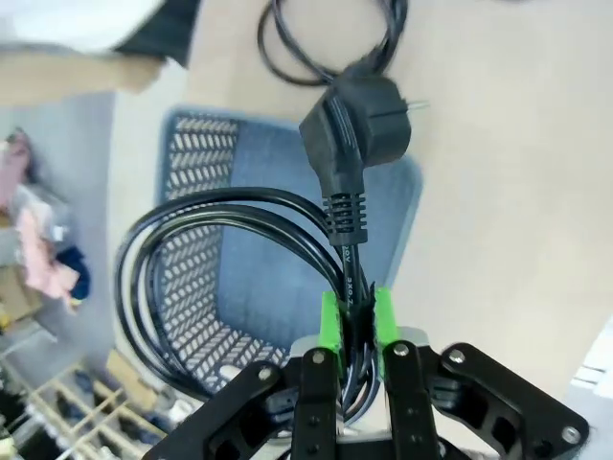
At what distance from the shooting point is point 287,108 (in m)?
0.367

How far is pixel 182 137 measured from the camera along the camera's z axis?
30.4 centimetres

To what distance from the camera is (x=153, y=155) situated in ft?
5.076

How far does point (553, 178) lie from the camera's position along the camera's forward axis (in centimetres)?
29.4

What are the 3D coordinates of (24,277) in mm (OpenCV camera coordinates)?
(-2399, 357, 2230)

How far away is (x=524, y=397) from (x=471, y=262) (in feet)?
0.974

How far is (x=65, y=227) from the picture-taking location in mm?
1931

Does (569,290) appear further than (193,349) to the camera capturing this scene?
No

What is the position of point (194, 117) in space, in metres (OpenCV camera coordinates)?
(-0.103, -0.108, 0.294)

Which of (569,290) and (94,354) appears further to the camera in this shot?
(94,354)

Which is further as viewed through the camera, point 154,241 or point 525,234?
point 525,234

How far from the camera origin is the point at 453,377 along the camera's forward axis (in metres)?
0.095

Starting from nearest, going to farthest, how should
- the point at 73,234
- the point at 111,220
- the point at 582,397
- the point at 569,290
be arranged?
the point at 569,290 → the point at 582,397 → the point at 111,220 → the point at 73,234

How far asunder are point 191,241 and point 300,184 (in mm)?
137

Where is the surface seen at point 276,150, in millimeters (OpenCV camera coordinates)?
(-35, -94, 380)

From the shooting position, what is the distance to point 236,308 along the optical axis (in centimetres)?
46.2

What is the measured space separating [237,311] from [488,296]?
0.324m

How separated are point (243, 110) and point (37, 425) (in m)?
3.056

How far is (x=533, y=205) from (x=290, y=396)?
1.080 ft

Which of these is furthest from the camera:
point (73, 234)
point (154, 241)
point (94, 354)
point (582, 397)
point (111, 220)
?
point (94, 354)

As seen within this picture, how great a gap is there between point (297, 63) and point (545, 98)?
267 mm

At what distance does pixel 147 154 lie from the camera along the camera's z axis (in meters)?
1.560

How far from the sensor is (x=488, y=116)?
302 mm
